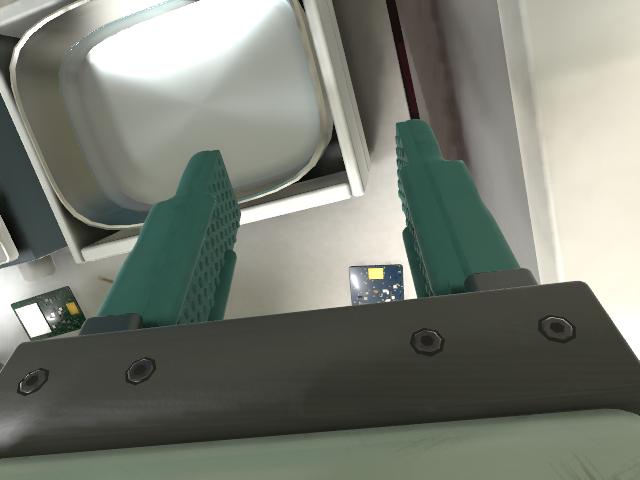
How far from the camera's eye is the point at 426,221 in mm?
99

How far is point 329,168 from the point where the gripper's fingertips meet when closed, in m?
0.092

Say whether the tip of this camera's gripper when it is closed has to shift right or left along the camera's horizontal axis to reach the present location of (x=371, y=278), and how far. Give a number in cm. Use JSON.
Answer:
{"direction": "right", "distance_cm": 3.9}

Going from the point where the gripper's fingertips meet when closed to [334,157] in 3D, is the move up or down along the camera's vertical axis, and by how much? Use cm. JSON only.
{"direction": "up", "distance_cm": 2.2}

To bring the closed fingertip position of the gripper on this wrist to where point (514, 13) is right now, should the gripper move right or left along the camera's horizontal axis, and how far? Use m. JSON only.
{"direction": "right", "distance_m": 0.060}

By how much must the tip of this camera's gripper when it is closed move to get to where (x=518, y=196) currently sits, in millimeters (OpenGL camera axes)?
(101, -3, -60)

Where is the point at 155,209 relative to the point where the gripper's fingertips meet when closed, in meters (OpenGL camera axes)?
(-0.043, -0.016, 0.031)

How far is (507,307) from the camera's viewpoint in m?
0.064

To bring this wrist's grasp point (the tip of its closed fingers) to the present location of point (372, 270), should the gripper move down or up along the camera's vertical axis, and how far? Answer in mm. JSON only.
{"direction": "down", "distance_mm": 46}

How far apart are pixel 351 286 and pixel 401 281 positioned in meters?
0.036

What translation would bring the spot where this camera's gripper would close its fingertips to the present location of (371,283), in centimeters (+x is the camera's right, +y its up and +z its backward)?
(3.9, -5.5, -15.5)

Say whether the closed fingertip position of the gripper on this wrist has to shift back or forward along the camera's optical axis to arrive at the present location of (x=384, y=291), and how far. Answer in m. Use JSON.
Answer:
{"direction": "forward", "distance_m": 0.154}

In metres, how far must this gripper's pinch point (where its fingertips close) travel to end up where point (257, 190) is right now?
0.067

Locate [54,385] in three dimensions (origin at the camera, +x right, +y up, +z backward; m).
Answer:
(-0.041, -0.022, -0.066)

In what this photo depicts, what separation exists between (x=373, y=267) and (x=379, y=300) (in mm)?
26

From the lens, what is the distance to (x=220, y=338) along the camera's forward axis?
0.223ft

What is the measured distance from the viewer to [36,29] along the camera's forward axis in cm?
19.5

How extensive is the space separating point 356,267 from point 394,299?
1.42 inches

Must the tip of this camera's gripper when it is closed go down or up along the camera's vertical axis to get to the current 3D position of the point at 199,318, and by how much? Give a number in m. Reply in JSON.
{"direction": "down", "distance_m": 0.044}

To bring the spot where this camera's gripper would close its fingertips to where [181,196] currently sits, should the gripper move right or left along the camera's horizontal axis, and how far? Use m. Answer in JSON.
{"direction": "left", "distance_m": 0.037}
